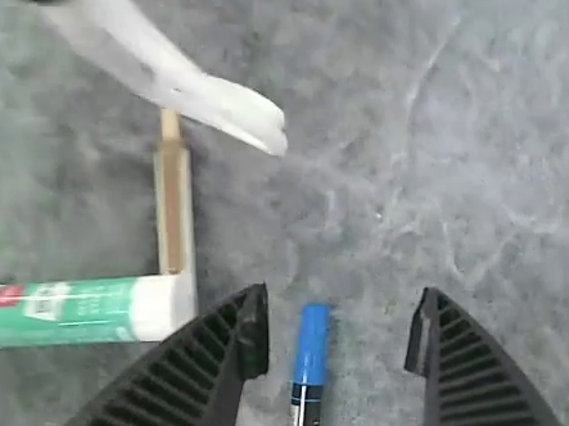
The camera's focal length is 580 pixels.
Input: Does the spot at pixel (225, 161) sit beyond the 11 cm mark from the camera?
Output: yes
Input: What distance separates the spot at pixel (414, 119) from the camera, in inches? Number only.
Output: 8.4
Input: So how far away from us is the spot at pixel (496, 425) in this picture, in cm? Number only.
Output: 9.0
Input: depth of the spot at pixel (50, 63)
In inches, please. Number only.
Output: 8.8
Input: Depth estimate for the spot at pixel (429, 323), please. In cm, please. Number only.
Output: 12.1
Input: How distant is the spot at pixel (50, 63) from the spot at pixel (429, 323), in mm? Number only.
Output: 175
